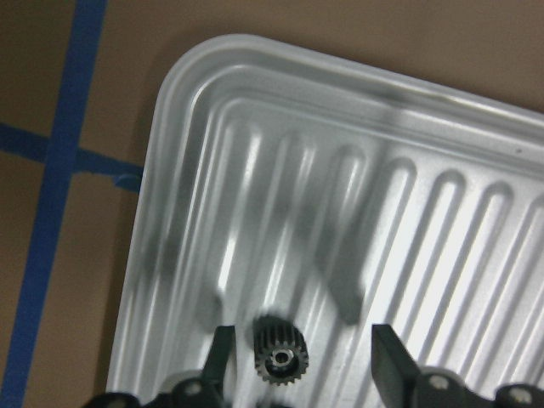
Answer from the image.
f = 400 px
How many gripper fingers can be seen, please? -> Two gripper fingers.
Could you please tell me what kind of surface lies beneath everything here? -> Everything rests on a plain brown surface with strips of blue tape on it.
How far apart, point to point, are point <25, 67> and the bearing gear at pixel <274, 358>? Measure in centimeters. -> The direct distance between point <25, 67> and the bearing gear at pixel <274, 358> works out to 13.9 cm.
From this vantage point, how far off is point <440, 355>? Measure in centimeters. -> The camera sees point <440, 355> at a depth of 16.9 cm.
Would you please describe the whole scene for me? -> A silvery tray with raised ridges and rounded corners sits on a brown surface marked with blue tape. A small dark toothed gear is in the tray, between the two black fingers of a gripper at the bottom of the view. Soft shadows fall across the tray.
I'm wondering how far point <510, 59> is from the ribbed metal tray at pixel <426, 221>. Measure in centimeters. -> A string stretched from the ribbed metal tray at pixel <426, 221> to point <510, 59> would measure 6.6 cm.
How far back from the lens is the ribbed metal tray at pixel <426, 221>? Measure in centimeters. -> From the viewpoint of this photo, the ribbed metal tray at pixel <426, 221> is 15.5 cm away.
